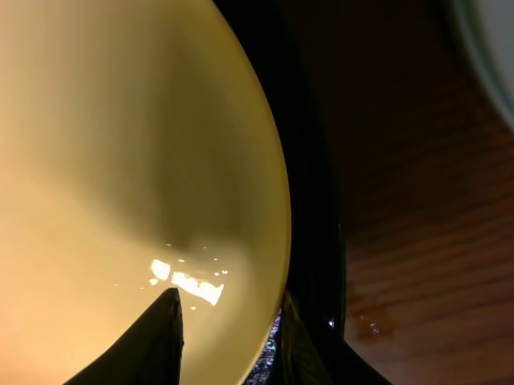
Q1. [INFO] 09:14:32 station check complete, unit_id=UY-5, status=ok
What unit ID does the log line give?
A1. The unit ID is UY-5.

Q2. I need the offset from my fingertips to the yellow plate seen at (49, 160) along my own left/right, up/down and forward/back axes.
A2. left by 5.9 cm / up by 3.3 cm / forward by 3.6 cm

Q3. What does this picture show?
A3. A close-up of a smooth, pale yellow, rounded dish-like object by dark gripper fingers, with a dark wooden surface and part of another pale, curved object at the upper right.

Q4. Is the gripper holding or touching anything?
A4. The dark gripper fingers are at the edge of the pale yellow object and appear to be gripping its rim.

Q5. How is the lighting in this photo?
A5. The lighting is uneven, with a bright glare on the yellow surface and deep shadows beside it.

